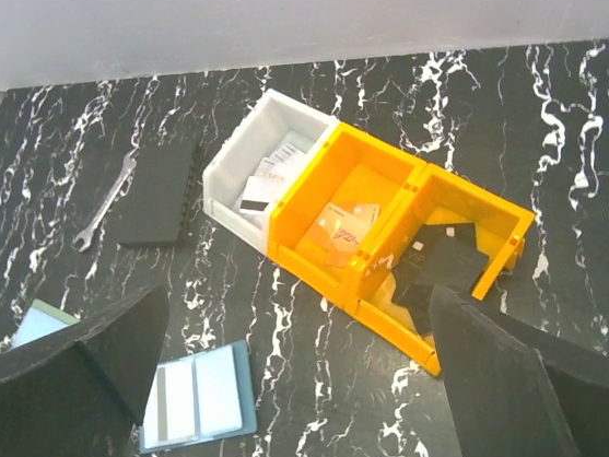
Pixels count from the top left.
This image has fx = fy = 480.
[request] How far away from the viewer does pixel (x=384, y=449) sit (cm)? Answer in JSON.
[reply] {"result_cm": 49}
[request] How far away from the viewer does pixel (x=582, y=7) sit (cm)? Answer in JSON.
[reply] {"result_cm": 55}
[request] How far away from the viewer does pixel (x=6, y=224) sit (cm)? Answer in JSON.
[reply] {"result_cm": 81}
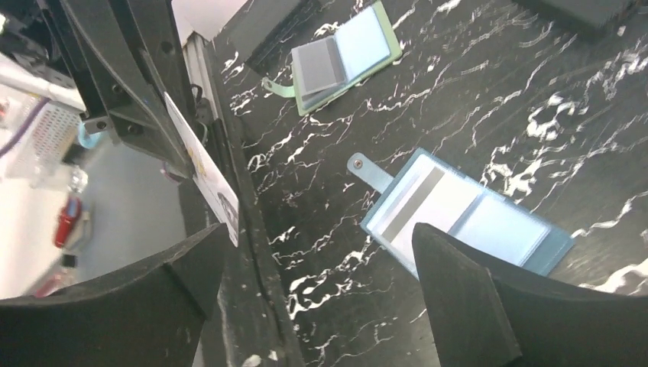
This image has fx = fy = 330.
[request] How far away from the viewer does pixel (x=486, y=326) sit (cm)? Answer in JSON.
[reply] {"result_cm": 8}
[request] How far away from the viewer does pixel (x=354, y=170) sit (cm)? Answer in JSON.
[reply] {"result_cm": 35}
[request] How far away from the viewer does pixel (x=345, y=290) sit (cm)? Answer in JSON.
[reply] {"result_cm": 35}
